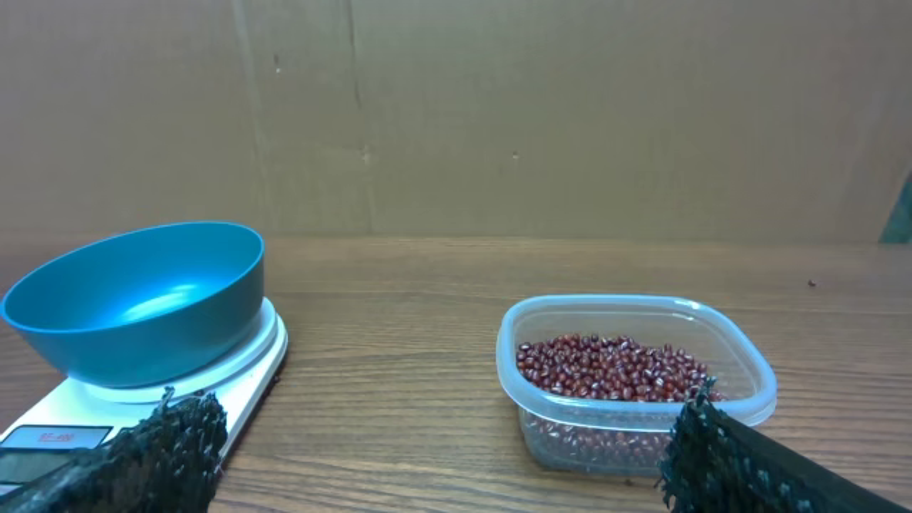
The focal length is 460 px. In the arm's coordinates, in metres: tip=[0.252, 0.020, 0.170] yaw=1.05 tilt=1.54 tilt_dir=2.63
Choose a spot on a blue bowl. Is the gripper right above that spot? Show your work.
Blue bowl: at (128, 294)
Spot straight below the gripper: below the picture
Gap right in the picture ≈ -0.285 m
Gap up in the picture ≈ 0.268 m
Picture right, in the arm's axes = (cos(yaw), sin(yaw)) = (cos(1.05), sin(1.05)) = (0.498, 0.867)
Picture up, in the arm's axes = (-sin(yaw), cos(yaw)) = (-0.867, 0.498)
Move = gap right × picture right + gap up × picture up = -0.285 × (0.498, 0.867) + 0.268 × (-0.867, 0.498) = (-0.374, -0.114) m
Goal = tip + move = (0.252, 0.020) + (-0.374, -0.114) = (-0.122, -0.094) m
Length of the move = √((-0.374)² + (-0.114)²) = 0.391 m
Lined up (within 0.02 m)? 0.391 ≥ 0.02, so no
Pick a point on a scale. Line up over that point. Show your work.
Scale: at (83, 413)
Spot straight below the gripper: below the picture
Gap right in the picture ≈ -0.261 m
Gap up in the picture ≈ 0.163 m
Picture right, in the arm's axes = (cos(yaw), sin(yaw)) = (cos(1.05), sin(1.05)) = (0.498, 0.867)
Picture up, in the arm's axes = (-sin(yaw), cos(yaw)) = (-0.867, 0.498)
Move = gap right × picture right + gap up × picture up = -0.261 × (0.498, 0.867) + 0.163 × (-0.867, 0.498) = (-0.271, -0.145) m
Goal = tip + move = (0.252, 0.020) + (-0.271, -0.145) = (-0.019, -0.125) m
Length of the move = √((-0.271)² + (-0.145)²) = 0.307 m
Lined up before the move (within 0.02 m)? 0.307 ≥ 0.02, so no
